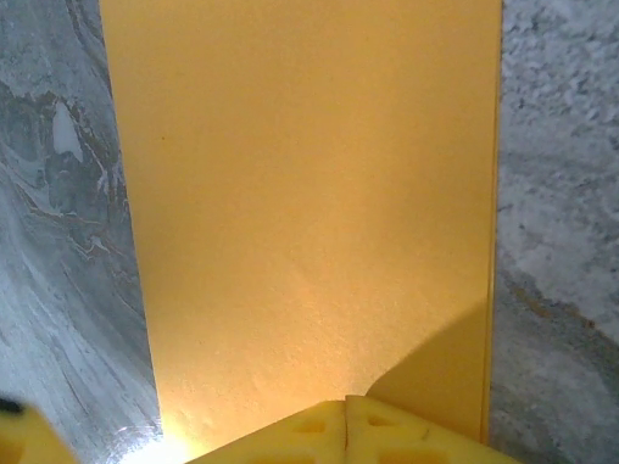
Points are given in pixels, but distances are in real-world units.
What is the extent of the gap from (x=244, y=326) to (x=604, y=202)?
3.16 inches

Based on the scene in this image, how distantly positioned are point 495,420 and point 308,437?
0.096 ft

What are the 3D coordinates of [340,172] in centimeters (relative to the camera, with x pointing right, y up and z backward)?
(0.6, 1.0, -8.4)

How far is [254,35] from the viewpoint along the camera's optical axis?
0.299 ft

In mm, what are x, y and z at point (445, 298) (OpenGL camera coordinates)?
(21, -11, -74)

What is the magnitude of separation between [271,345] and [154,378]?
0.064 meters

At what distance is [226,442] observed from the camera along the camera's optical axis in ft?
0.424

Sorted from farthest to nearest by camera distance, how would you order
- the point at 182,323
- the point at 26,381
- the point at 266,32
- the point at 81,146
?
the point at 26,381, the point at 81,146, the point at 182,323, the point at 266,32

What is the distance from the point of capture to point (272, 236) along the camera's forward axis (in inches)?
3.90

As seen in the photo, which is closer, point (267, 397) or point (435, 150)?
point (435, 150)

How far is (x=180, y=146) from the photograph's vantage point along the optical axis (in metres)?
0.115

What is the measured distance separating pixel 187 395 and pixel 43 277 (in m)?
0.105

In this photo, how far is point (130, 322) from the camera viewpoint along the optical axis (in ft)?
0.507

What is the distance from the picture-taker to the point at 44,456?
11.3 cm

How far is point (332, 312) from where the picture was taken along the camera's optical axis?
0.300 ft

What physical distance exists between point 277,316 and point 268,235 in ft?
0.058

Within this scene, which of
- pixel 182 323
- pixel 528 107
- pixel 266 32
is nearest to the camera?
pixel 528 107

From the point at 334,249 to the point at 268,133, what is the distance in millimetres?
26

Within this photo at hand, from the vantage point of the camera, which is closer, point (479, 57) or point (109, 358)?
point (479, 57)

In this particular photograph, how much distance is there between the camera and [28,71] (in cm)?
17.0

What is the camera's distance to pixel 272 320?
104 millimetres

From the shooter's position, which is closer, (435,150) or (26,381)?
(435,150)

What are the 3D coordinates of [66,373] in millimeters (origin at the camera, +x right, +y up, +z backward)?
(-105, -61, -210)
